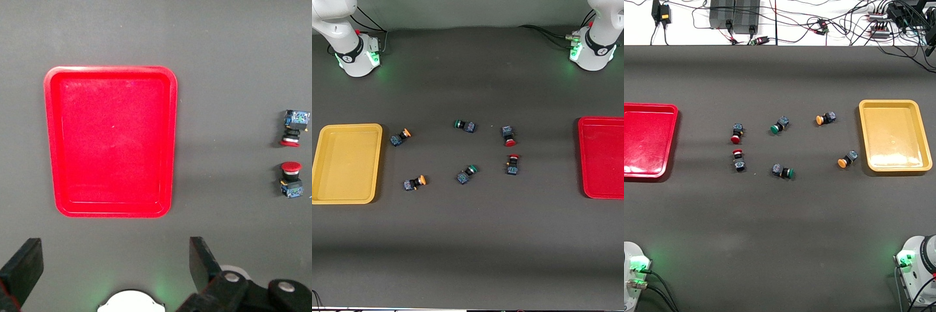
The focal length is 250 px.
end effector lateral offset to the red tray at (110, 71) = left: 33 millimetres
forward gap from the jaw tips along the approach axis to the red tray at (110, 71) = 352 millimetres
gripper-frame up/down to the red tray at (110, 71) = up: 205 millimetres
